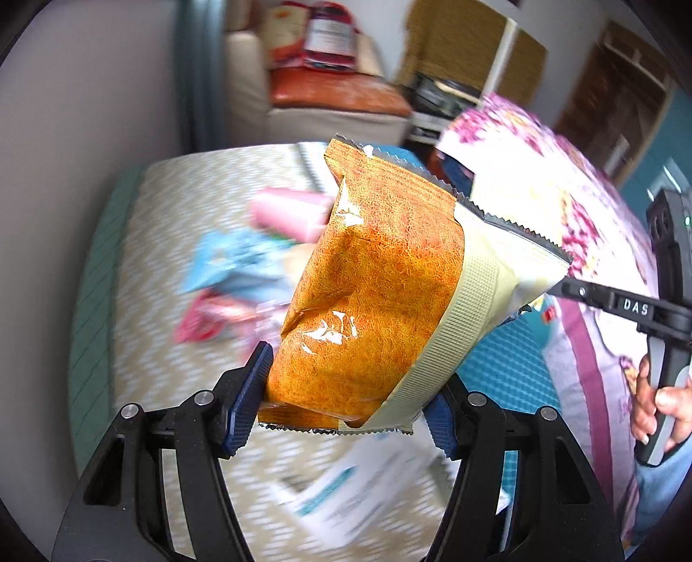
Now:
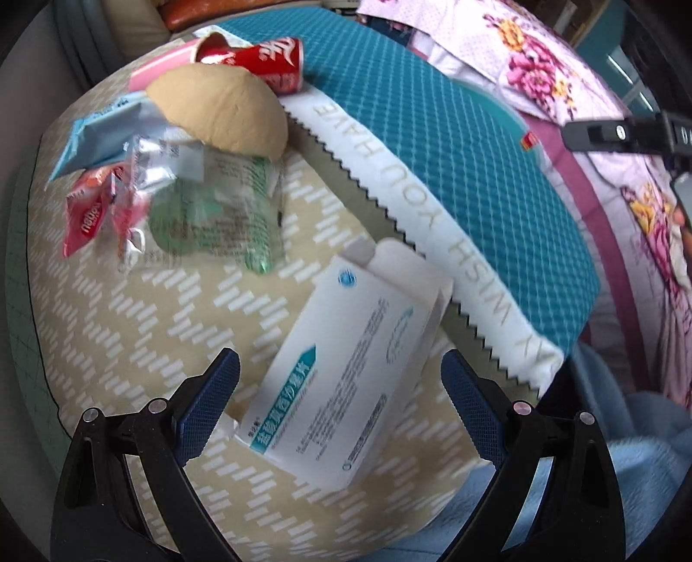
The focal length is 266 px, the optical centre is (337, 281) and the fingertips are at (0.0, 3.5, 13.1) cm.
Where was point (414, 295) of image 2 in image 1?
[418, 449]
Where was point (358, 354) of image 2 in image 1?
[377, 476]
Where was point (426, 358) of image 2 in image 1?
[412, 485]
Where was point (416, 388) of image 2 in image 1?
[400, 501]
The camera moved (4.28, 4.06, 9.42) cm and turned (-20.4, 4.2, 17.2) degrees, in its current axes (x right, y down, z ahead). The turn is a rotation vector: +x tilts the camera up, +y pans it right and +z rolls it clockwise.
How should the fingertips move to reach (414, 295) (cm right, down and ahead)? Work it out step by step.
In image 1: (418, 449)
Lens distortion: too large to triangulate
Depth ≈ 14.9 cm
Right of the camera = (x - centre x) × depth / focal length = (414 - 337) × 14.9 / 266 = 4.3 cm
Down from the camera = (y - centre y) × depth / focal length = (295 - 281) × 14.9 / 266 = 0.8 cm
Offset = (right, down, depth) - fingertips = (4.3, 0.8, 14.9) - (0.0, 3.5, 13.1) = (4.3, -2.7, 1.8) cm
Between the fingers? no
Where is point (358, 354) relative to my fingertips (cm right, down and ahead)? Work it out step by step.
In image 1: (377, 476)
Lens distortion: too large to triangulate
Depth ≈ 12.1 cm
Right of the camera = (x - centre x) × depth / focal length = (358 - 337) × 12.1 / 266 = 1.0 cm
Down from the camera = (y - centre y) × depth / focal length = (354 - 281) × 12.1 / 266 = 3.3 cm
Offset = (right, down, depth) - fingertips = (1.0, 3.3, 12.1) - (0.0, 3.5, 13.1) = (1.0, -0.2, -1.0) cm
Between the fingers? yes
